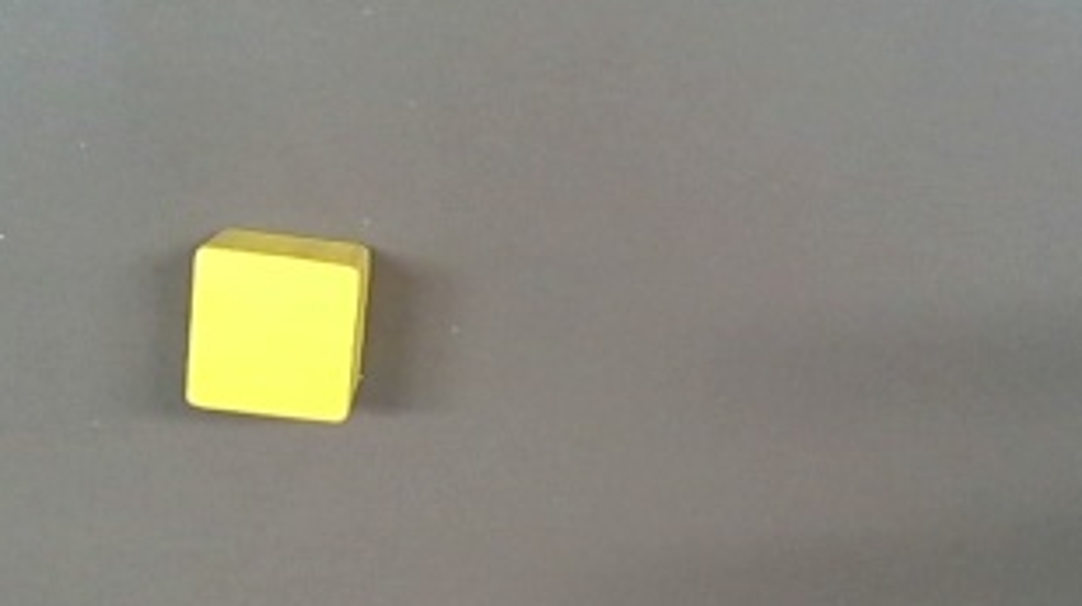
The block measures 5.4 cm across.
